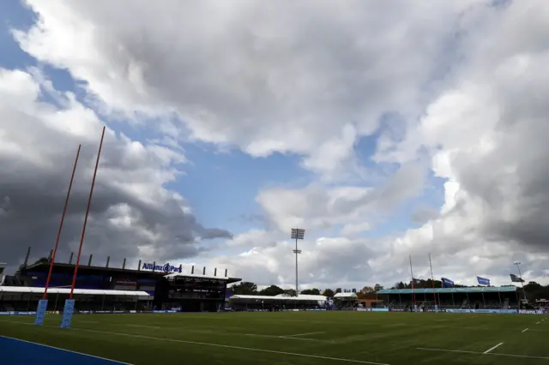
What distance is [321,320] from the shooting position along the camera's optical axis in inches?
1746

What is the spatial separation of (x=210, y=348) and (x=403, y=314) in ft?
217

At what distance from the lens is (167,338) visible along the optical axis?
21828 mm

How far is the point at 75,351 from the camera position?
1501cm

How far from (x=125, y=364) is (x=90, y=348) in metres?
5.94

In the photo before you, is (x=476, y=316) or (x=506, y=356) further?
(x=476, y=316)

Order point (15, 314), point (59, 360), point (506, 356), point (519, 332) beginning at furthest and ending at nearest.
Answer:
point (15, 314)
point (519, 332)
point (506, 356)
point (59, 360)

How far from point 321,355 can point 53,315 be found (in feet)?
166

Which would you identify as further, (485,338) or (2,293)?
(2,293)

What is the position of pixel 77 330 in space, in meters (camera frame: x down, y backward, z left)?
(11.20, -25.72, 14.90)

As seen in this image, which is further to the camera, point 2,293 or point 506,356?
point 2,293

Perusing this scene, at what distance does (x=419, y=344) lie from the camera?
66.3 ft

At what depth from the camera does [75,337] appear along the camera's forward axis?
2086cm

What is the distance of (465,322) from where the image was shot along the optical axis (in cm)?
4134

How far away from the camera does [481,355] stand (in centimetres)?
1593

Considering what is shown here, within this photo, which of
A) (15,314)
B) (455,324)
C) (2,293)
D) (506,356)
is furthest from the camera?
(2,293)

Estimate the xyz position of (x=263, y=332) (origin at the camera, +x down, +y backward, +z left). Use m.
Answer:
(11.76, -26.55, 0.84)

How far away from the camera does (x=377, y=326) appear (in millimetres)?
35312

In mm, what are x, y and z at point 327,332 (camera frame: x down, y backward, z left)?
(12043, -27344, -4245)

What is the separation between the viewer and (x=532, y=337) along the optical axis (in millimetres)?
24234

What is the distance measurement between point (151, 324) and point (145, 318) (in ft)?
50.2

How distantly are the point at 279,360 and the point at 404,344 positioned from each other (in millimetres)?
9557

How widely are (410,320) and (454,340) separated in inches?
991
